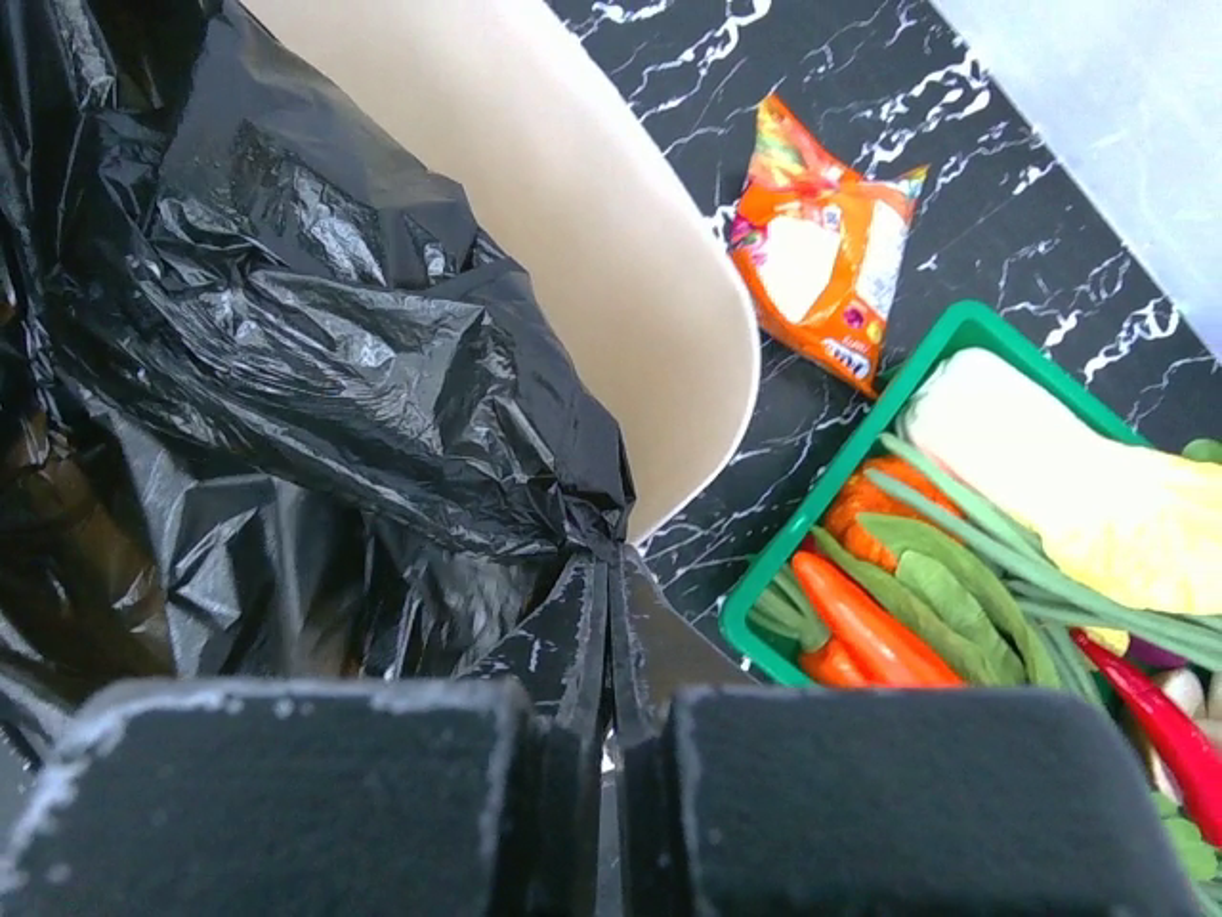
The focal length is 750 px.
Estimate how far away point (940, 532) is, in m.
0.379
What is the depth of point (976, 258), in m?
0.508
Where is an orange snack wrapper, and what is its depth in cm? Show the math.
Position in the image: (821, 230)
Endpoints: (732, 225), (899, 263)
Size in the image = sqrt((899 - 732)^2 + (263 - 225)^2) = 171 px
Actual size ≈ 10.8 cm
Depth = focal length * actual size / size in the image = 750 * 10.8 / 171 = 47.4 cm
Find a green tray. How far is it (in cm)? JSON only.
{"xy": [969, 323], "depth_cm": 43.7}
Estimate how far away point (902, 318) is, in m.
0.497
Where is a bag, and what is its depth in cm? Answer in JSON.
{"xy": [308, 444], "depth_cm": 14.9}
